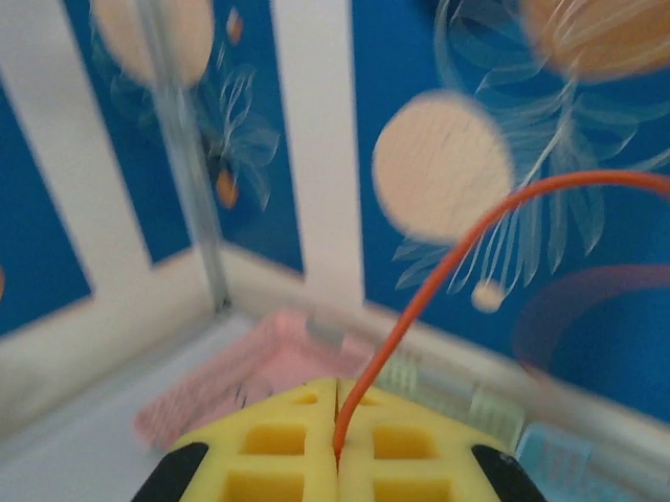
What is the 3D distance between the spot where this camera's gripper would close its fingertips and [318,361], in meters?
0.624

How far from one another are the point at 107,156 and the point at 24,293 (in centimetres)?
25.4

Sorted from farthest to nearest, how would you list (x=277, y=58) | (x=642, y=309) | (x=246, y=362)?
(x=246, y=362) > (x=277, y=58) > (x=642, y=309)

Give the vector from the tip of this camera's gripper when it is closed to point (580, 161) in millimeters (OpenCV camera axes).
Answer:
(223, -115, 276)

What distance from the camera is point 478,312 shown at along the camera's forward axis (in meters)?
0.511

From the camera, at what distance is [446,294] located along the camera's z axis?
533 millimetres

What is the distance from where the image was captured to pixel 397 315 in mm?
609

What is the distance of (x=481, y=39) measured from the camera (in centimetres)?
38.1

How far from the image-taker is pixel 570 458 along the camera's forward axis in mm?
458

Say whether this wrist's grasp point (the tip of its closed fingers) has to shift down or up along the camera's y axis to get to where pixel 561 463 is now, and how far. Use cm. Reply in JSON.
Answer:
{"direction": "down", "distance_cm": 21.1}

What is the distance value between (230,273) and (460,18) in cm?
66.7

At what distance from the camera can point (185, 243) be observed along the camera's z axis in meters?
0.845

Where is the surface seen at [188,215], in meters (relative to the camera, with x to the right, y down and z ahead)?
(-0.291, -0.071, 0.830)

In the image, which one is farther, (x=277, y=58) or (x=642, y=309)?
(x=277, y=58)

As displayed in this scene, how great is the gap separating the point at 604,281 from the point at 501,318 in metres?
0.124

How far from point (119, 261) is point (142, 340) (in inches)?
7.01

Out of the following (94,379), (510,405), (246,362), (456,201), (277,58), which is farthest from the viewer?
(94,379)

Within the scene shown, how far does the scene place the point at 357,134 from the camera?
519 millimetres

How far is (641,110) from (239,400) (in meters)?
0.599

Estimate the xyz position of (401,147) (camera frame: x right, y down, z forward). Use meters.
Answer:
(0.081, -0.122, 0.486)

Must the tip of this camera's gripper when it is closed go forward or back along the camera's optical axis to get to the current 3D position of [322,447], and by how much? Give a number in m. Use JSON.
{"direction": "back", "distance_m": 0.030}

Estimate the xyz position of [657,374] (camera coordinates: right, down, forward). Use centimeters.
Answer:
(32.1, 12.2, 40.2)

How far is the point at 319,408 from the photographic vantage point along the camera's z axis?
0.247 ft

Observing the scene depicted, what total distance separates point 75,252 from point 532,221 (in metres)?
0.691

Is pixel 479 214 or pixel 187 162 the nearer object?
pixel 479 214

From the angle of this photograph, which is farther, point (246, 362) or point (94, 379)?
point (94, 379)

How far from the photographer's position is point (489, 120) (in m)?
0.408
